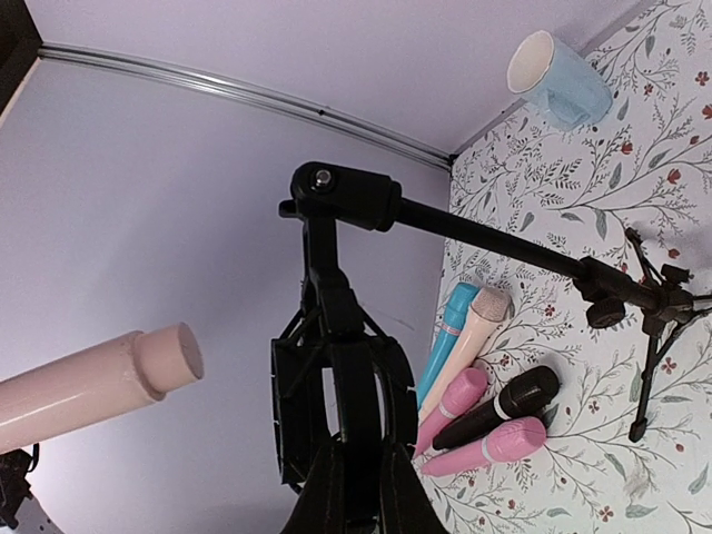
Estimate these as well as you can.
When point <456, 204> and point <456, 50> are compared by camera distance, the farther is point <456, 204>.
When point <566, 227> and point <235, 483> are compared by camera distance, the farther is point <235, 483>.
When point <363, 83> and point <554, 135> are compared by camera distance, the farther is point <363, 83>.
